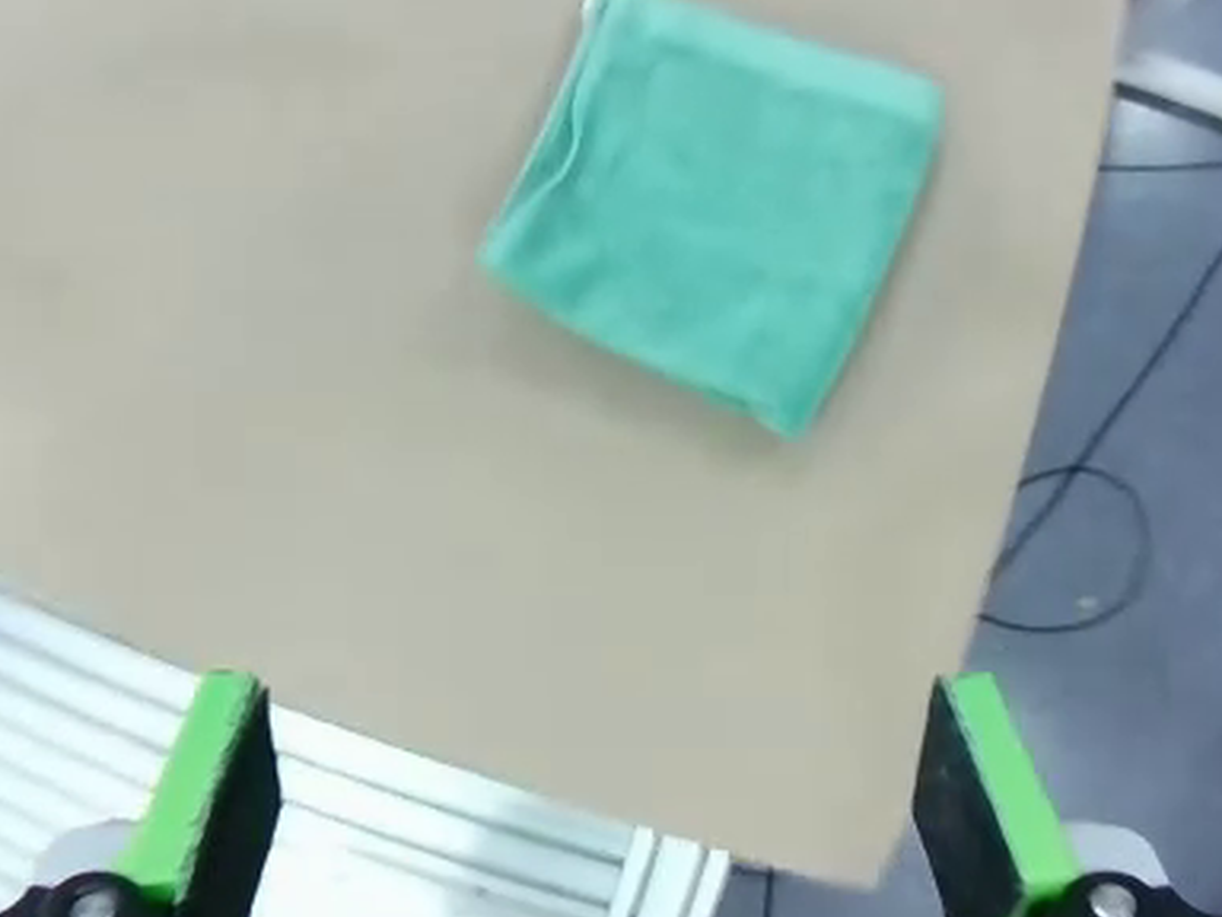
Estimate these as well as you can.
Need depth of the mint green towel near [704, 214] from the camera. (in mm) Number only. 524
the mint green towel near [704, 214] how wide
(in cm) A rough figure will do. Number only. 17
